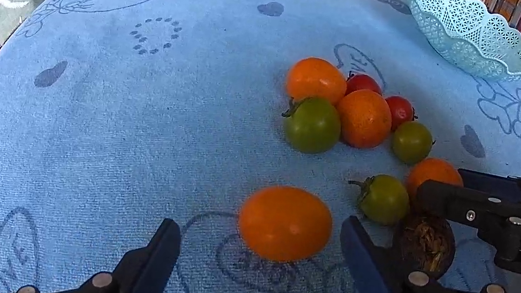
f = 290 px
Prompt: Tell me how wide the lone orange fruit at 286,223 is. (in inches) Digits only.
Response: 1.8

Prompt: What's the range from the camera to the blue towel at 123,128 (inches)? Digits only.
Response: 6.9

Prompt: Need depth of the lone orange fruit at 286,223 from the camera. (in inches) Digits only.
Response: 4.8

